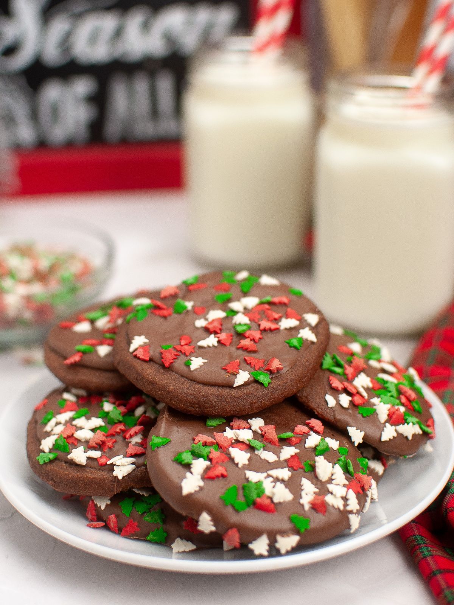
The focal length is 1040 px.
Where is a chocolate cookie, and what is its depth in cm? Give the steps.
Position in the image: (261, 475)
Endpoints: (146, 455), (375, 495)
Apparent size = √((375 − 146)² + (495 − 455)²) = 232 px
Actual size ≈ 8.1 cm
Depth = focal length × actual size ÷ apparent size = 1040 × 8.1 ÷ 232 = 36.3 cm
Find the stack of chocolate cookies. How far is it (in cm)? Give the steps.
Position in the image: (221, 416)
Endpoints: (36, 407), (433, 428)
Apparent size = √((433 − 36)² + (428 − 407)²) = 398 px
Actual size ≈ 14.6 cm
Depth = focal length × actual size ÷ apparent size = 1040 × 14.6 ÷ 398 = 38.2 cm
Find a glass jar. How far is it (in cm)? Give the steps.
Position in the image: (248, 154)
Endpoints: (248, 38), (248, 267)
Apparent size = 267 − 38 = 229 px
Actual size ≈ 12.6 cm
Depth = focal length × actual size ÷ apparent size = 1040 × 12.6 ÷ 229 = 57.2 cm
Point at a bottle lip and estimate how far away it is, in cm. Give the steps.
Position in the image: (246, 56)
Endpoints: (194, 56), (307, 56)
Apparent size = 307 − 194 = 113 px
Actual size ≈ 6.1 cm
Depth = focal length × actual size ÷ apparent size = 1040 × 6.1 ÷ 113 = 56.1 cm
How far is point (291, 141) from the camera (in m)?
0.566
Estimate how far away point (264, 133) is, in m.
0.560
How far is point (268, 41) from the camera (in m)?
0.563
